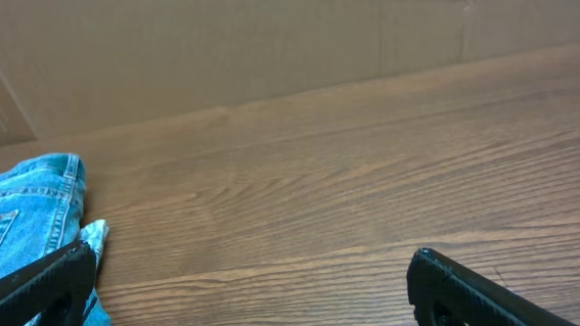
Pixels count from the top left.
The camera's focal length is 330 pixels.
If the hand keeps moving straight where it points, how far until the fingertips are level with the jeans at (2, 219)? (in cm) 17.0 centimeters
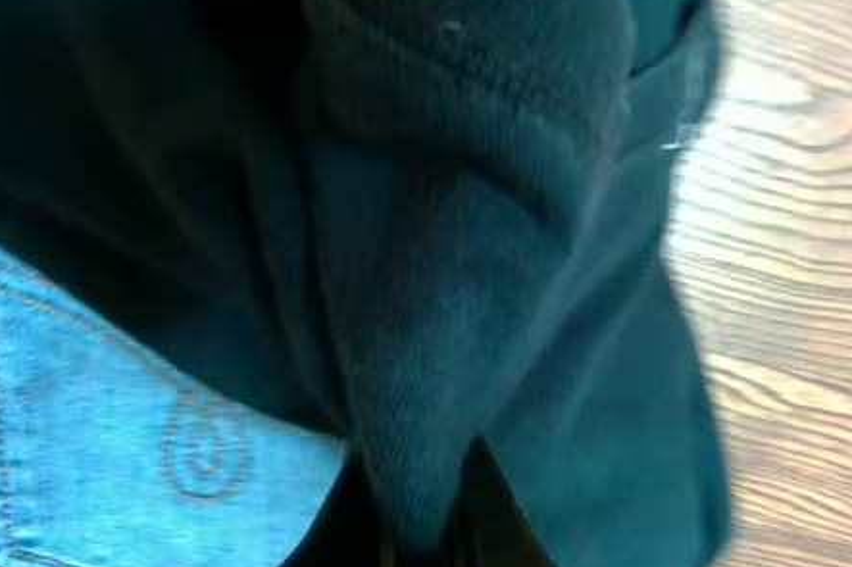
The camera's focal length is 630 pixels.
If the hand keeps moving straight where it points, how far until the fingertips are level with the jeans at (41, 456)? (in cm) 5.3 centimeters
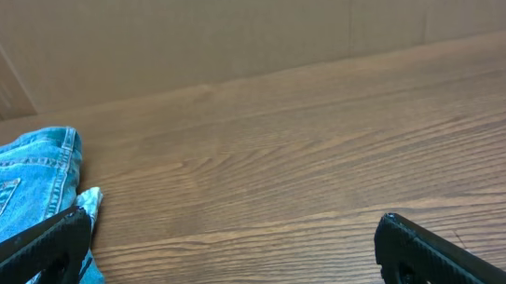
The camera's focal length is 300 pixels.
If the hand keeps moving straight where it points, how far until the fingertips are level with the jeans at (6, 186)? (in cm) 17.0 centimeters
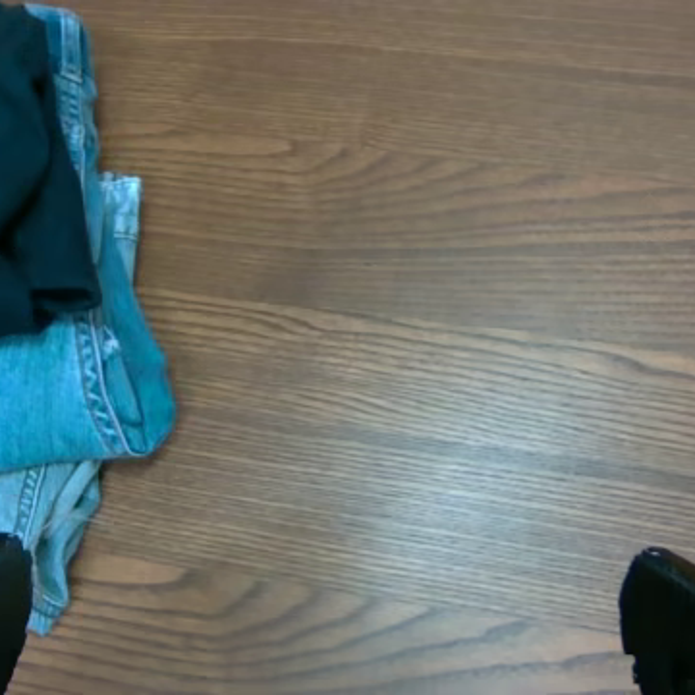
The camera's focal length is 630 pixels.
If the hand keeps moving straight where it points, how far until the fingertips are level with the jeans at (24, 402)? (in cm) 18.8 centimeters
